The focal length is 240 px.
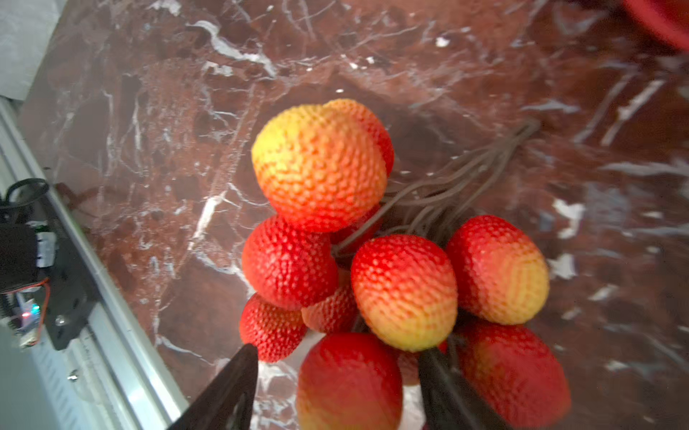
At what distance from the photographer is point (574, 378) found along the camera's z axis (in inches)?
4.18

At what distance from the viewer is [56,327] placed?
0.24m

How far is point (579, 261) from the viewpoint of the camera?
110 mm

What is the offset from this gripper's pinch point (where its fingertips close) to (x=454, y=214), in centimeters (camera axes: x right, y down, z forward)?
(6.4, -5.1, 3.5)

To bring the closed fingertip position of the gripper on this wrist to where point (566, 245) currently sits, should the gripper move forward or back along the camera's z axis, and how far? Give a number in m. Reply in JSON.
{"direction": "forward", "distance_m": 0.017}

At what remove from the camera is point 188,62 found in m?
0.22

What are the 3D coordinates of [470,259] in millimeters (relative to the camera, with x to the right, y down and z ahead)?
(53, 16, 96)

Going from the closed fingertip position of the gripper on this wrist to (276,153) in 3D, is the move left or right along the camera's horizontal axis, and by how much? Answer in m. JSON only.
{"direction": "left", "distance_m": 0.018}

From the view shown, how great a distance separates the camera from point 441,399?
75 mm

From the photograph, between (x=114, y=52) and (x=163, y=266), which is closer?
(x=163, y=266)

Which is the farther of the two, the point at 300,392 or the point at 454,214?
the point at 454,214

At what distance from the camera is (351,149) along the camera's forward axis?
7.7 centimetres

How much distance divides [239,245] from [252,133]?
0.08 metres

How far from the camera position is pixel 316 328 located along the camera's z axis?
0.376 ft

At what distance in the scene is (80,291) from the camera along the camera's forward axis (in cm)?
23.1

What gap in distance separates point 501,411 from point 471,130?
0.384 ft

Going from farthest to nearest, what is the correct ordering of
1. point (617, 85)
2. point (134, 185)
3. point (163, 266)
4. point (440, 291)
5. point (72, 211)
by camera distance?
point (72, 211) > point (134, 185) > point (163, 266) > point (617, 85) > point (440, 291)

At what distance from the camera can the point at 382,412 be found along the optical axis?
3.08 inches

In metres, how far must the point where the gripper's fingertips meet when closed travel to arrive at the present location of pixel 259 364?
0.10

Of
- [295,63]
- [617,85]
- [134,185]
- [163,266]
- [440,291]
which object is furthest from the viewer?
[134,185]

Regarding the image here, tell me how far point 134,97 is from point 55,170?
0.15m

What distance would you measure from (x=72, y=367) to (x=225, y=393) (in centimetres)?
29.4

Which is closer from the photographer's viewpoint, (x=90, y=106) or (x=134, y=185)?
(x=134, y=185)

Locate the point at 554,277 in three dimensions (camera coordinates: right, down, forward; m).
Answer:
(0.101, 0.027, 0.112)

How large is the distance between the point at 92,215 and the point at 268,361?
0.27 metres

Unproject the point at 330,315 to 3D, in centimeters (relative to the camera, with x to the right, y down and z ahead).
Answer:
(-0.3, 4.3, 11.0)

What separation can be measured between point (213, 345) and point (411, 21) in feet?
0.81
